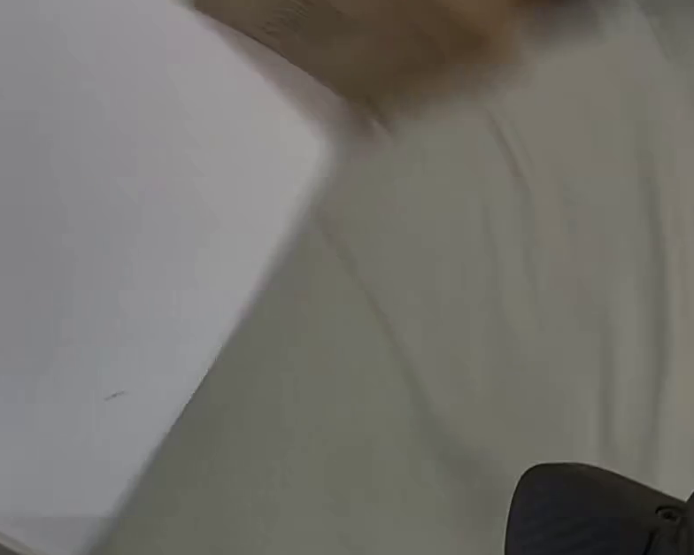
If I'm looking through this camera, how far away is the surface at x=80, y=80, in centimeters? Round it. About 97 centimeters.
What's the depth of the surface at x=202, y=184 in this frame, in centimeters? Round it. About 112 centimeters.
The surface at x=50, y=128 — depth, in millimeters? About 964 millimeters.
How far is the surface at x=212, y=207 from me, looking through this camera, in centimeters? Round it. About 114 centimeters.
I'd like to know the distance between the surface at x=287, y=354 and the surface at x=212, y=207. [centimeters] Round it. About 45 centimeters.
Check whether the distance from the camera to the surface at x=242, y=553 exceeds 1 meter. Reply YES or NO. NO.
